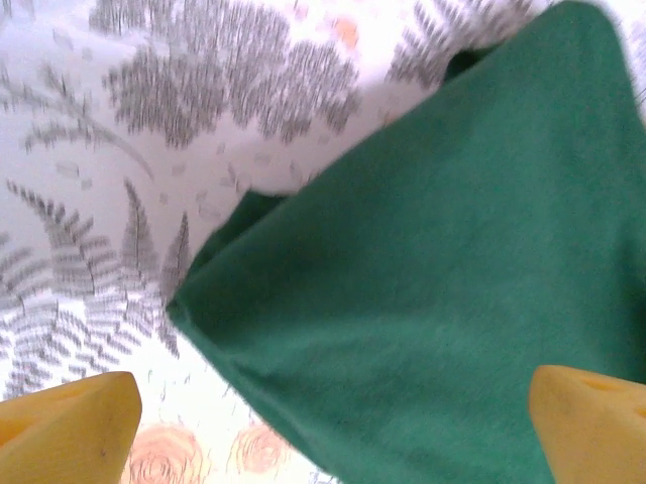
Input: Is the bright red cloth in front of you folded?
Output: The cloth is green, not red.
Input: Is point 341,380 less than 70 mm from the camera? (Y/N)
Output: N
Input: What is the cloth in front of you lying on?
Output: The cloth is lying on a pale surface printed with ferns and flowers.
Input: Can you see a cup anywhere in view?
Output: No, there is no cup in view.
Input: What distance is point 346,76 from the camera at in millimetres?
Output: About 208 mm.
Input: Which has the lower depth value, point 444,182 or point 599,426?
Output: It's point 599,426.
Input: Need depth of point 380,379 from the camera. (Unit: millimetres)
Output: Roughly 166 mm from the viewpoint.
